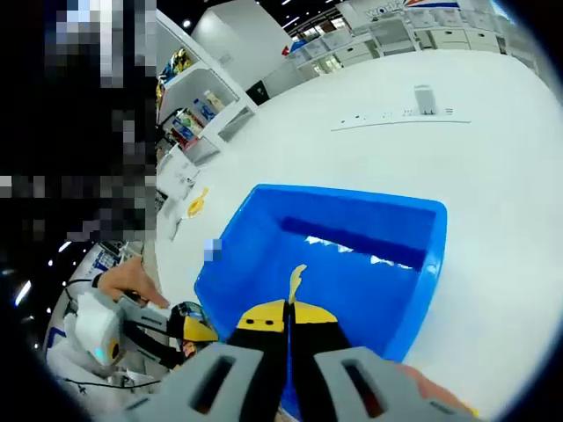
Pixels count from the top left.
**So how far away from us is point x=328, y=156 in this picture?**
roughly 0.323 meters

**Which of point x=369, y=254 and point x=322, y=265 is at the greater distance from the camera?**
point x=322, y=265

**Given 0.07 meters, is point x=179, y=344 nearer the camera than that? Write 1 for yes and 0 for no.**
0

